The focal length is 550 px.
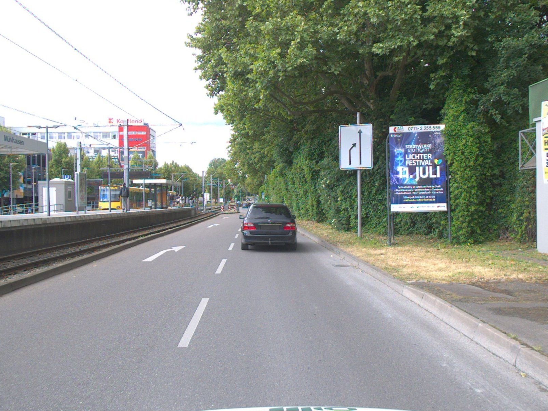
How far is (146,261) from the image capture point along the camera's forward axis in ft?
46.4

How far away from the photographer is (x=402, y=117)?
20799 millimetres

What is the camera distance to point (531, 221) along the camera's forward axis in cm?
1646

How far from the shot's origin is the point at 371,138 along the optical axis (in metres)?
20.8

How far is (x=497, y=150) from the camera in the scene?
1729 centimetres

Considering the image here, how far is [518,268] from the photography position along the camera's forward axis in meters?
10.5

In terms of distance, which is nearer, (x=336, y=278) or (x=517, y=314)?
(x=517, y=314)

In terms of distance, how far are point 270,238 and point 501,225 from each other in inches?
292

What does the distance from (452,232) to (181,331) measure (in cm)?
1291

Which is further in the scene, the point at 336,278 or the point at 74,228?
the point at 74,228

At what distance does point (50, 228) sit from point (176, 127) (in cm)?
2099

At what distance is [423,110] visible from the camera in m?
22.0

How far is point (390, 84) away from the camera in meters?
26.2

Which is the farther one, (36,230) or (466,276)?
(36,230)

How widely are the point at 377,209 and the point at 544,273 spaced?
43.6ft

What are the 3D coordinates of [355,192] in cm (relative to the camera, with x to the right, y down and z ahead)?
(348, -51, 2352)

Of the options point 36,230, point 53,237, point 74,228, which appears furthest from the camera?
point 74,228

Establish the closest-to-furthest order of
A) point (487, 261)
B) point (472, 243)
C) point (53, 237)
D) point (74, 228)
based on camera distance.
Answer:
point (487, 261) < point (472, 243) < point (53, 237) < point (74, 228)

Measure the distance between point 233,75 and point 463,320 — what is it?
15.7 meters

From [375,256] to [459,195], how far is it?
5052 millimetres

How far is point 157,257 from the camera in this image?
1517 centimetres

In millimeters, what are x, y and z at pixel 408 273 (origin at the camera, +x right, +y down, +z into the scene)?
(2598, 1251, 10642)

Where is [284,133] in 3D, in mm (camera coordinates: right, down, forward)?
(771, -5028, 40241)
